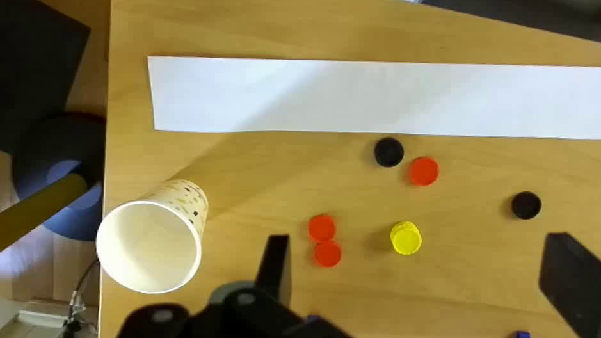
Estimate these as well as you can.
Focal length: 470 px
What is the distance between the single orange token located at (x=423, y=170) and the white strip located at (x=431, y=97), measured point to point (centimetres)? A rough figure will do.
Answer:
around 8 cm
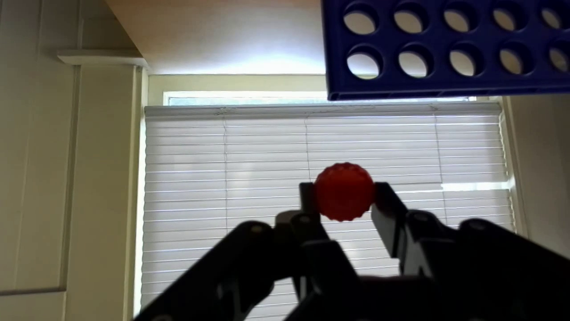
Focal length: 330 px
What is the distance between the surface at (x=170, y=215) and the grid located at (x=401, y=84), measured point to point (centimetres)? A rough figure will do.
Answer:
around 62 cm
